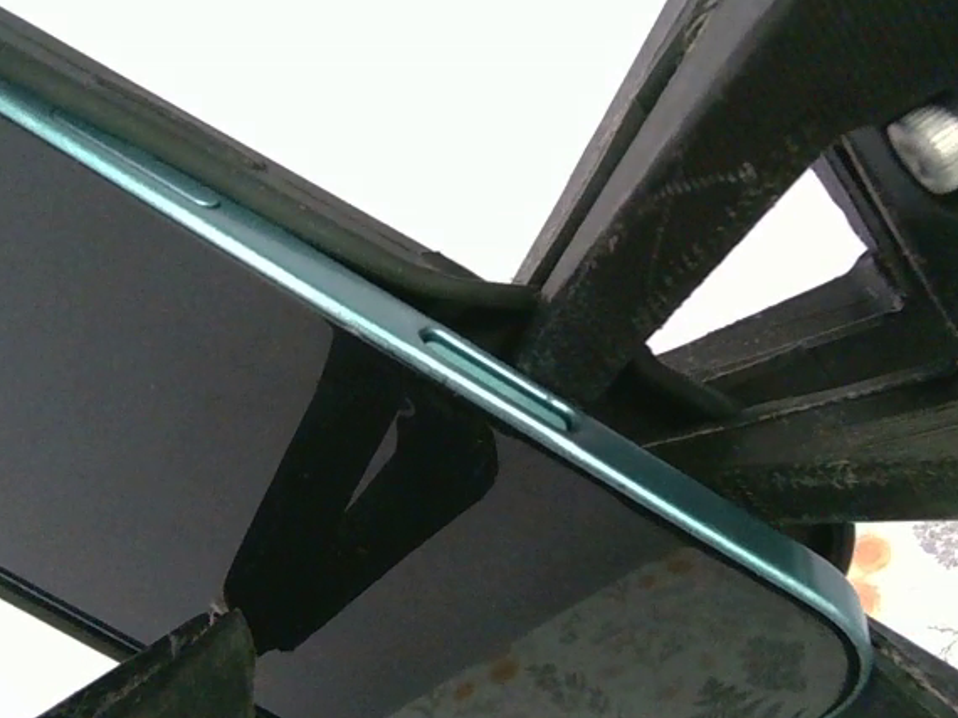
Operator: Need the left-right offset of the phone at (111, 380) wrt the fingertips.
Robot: left by 47mm
